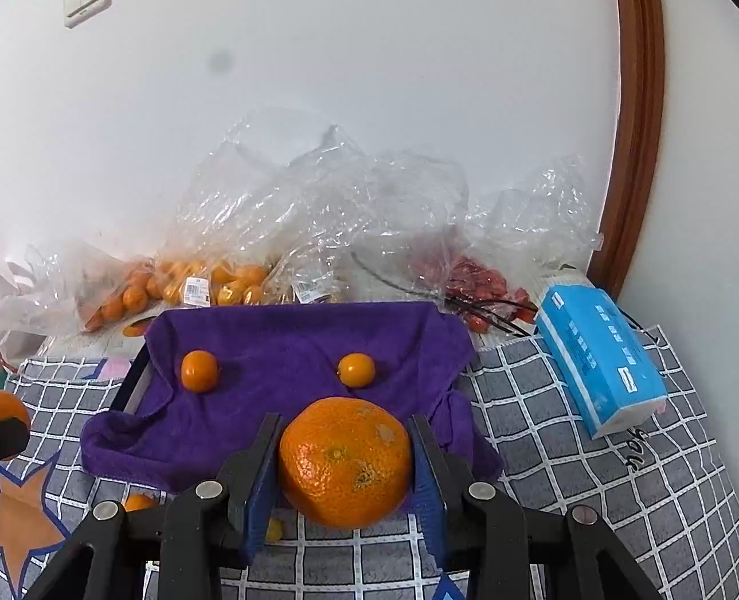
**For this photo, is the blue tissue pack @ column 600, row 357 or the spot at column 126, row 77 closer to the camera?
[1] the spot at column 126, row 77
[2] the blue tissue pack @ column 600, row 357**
2

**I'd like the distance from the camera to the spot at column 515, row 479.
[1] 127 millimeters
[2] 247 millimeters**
2

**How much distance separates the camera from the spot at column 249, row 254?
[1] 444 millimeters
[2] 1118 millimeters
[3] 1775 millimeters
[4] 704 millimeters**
1

